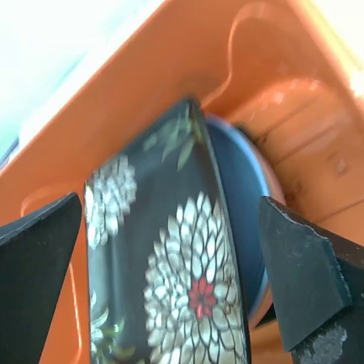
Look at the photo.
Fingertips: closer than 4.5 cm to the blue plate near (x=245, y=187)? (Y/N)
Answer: N
